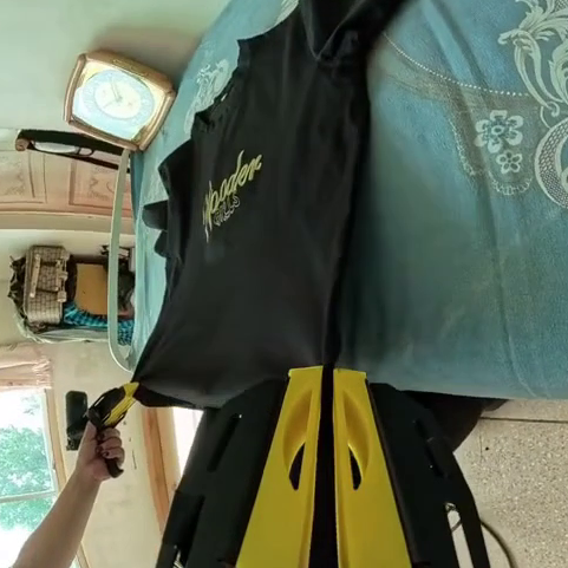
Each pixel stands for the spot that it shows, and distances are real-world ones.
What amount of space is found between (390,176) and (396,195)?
2.3cm

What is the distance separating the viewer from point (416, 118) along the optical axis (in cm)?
28.6

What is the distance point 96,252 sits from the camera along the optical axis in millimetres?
2569

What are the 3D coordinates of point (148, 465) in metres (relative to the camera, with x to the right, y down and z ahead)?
(-1.565, 1.877, 3.105)

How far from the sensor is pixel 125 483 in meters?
2.863

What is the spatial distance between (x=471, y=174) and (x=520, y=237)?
0.067 meters

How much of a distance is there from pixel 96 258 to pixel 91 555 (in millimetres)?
2964

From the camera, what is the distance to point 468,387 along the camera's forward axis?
0.715 feet

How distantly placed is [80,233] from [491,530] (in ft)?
9.270

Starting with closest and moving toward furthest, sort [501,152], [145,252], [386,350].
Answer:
1. [501,152]
2. [386,350]
3. [145,252]

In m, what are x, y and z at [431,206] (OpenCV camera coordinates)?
(0.118, -0.069, 0.258)

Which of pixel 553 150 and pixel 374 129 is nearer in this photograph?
pixel 553 150

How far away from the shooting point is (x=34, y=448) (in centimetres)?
255.3

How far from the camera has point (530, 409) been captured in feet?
1.875

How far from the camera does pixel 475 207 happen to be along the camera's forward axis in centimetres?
22.4

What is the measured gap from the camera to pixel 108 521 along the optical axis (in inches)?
102.71

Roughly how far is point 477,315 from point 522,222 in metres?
0.074

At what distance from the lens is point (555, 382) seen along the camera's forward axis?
0.564ft

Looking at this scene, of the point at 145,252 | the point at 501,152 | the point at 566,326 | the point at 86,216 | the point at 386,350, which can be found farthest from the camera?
the point at 86,216

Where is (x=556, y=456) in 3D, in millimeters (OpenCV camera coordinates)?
(605, 338, 496)

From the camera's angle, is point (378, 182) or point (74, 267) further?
point (74, 267)

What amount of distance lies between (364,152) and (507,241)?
18.4cm

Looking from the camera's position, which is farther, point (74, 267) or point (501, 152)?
point (74, 267)
